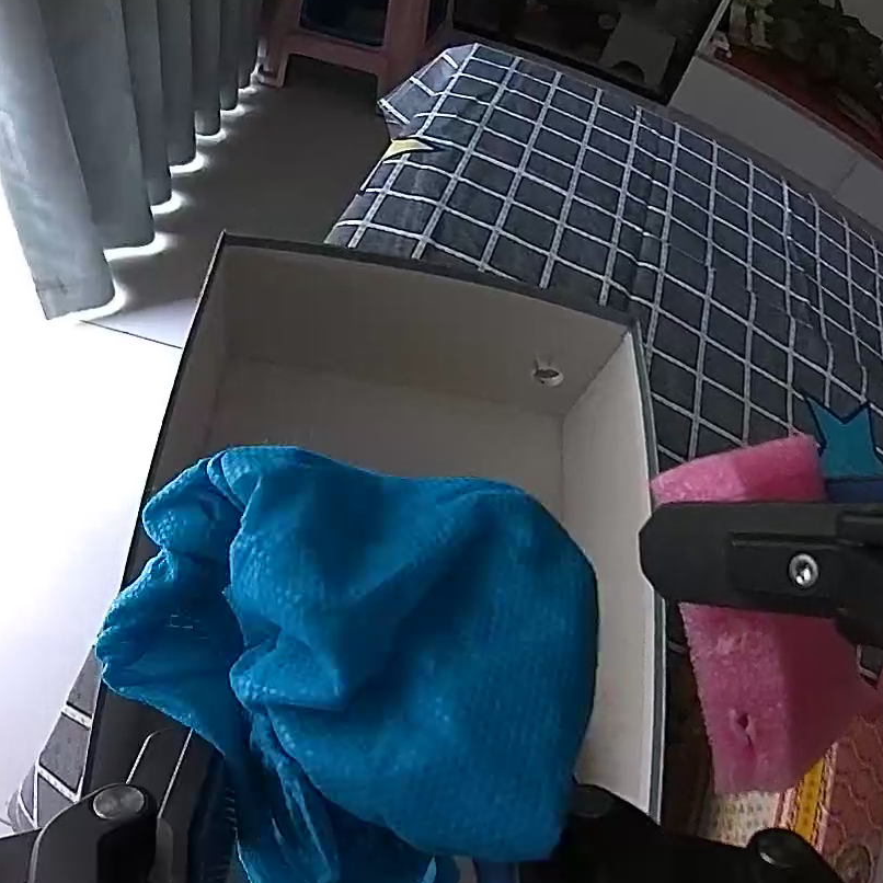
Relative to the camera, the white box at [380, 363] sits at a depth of 354 mm.
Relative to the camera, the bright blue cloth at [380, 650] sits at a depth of 75 mm.
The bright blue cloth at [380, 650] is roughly 55 mm across.
